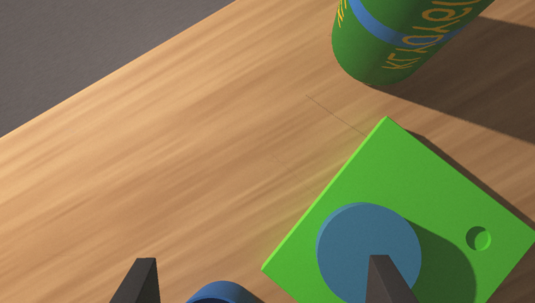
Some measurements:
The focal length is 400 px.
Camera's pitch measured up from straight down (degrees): 5 degrees
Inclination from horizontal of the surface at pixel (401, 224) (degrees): 0 degrees
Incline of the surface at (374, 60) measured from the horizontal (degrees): 90 degrees
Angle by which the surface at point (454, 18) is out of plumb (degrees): 0 degrees
